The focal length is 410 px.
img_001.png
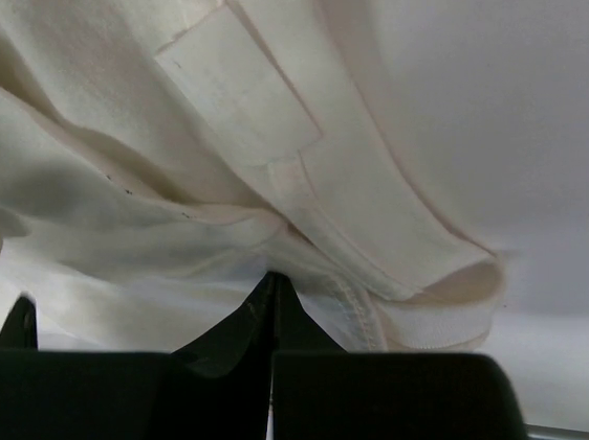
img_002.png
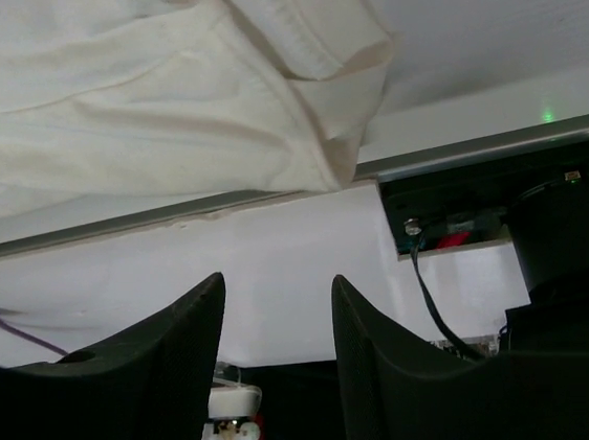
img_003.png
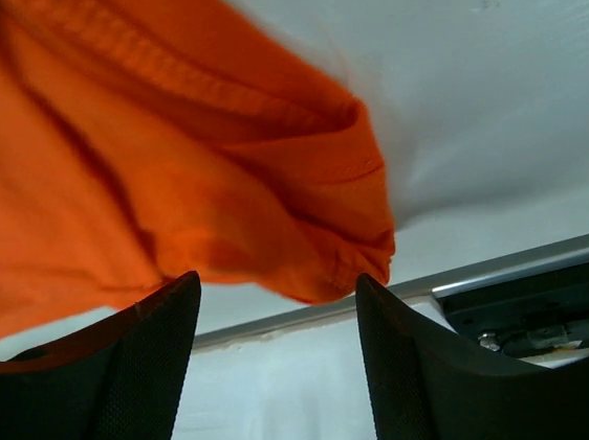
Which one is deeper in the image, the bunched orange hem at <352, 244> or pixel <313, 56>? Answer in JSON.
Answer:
{"estimate": "bunched orange hem at <352, 244>"}
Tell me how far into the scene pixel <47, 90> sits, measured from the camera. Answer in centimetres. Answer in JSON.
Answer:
{"estimate_cm": 11.9}
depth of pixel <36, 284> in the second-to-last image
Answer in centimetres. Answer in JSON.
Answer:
{"estimate_cm": 38.1}
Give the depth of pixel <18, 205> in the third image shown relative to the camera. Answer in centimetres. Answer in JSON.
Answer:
{"estimate_cm": 15.6}
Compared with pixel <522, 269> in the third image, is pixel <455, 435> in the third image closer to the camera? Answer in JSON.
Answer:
{"estimate": true}
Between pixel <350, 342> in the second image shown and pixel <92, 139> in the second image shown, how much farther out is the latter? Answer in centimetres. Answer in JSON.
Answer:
{"estimate_cm": 11.3}
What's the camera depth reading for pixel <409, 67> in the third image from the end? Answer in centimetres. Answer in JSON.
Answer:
{"estimate_cm": 7.4}
